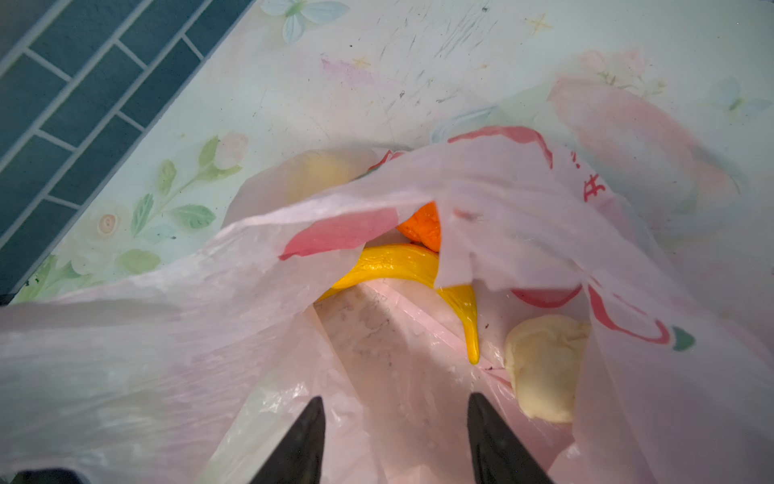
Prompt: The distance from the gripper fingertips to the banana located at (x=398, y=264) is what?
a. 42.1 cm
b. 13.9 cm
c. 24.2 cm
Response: b. 13.9 cm

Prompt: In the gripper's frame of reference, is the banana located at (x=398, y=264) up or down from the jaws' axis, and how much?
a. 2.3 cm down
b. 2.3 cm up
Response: a. 2.3 cm down

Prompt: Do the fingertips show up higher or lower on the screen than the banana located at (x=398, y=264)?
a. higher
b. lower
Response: b. lower

